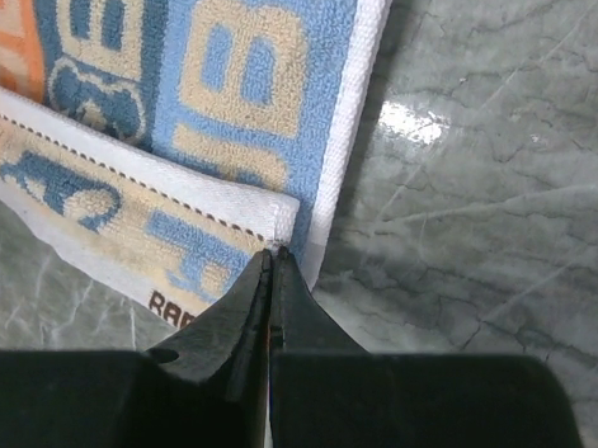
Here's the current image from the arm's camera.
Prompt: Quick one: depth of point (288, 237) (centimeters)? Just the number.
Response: 14.7

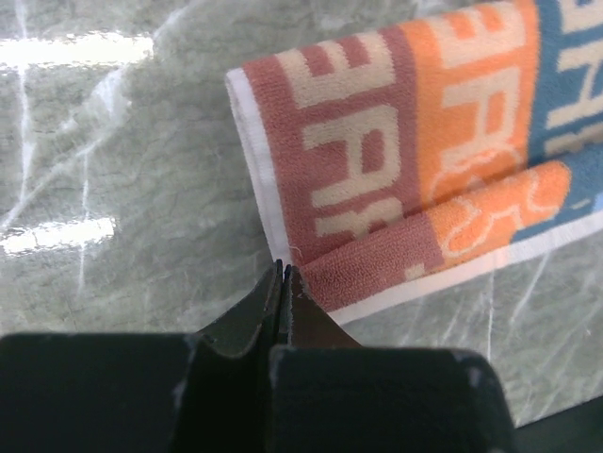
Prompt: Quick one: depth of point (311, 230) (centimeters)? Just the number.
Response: 15.9

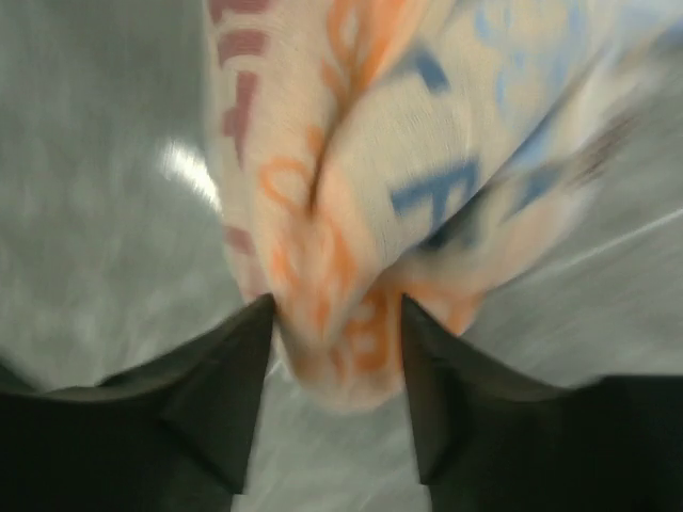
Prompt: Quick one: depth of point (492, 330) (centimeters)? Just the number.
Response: 22.6

